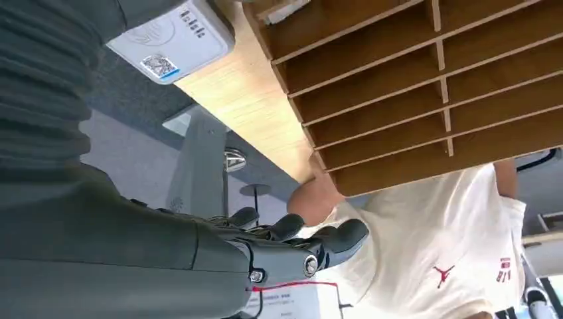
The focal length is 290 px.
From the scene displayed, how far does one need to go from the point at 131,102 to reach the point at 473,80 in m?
1.543

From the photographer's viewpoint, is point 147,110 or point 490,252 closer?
point 490,252

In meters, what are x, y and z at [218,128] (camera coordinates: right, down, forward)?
(-0.354, -0.183, 1.608)

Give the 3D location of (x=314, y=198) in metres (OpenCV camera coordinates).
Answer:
(0.063, 0.072, 0.562)

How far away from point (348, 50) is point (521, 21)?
104 millimetres

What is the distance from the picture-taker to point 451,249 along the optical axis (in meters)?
0.628

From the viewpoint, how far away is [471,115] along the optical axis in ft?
0.681

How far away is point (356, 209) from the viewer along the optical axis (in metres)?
0.722

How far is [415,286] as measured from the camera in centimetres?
62.3

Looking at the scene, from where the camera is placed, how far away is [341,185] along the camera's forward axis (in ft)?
0.844

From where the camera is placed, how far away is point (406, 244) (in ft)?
2.107

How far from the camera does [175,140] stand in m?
1.802

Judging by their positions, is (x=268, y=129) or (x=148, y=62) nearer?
(x=148, y=62)

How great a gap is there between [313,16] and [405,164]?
140mm

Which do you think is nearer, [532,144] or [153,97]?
[532,144]

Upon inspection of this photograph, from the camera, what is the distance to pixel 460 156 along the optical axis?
22.7 centimetres

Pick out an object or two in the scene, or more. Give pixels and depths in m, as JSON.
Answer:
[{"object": "box", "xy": [398, 86], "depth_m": 0.192}]

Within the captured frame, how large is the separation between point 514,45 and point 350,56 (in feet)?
0.315
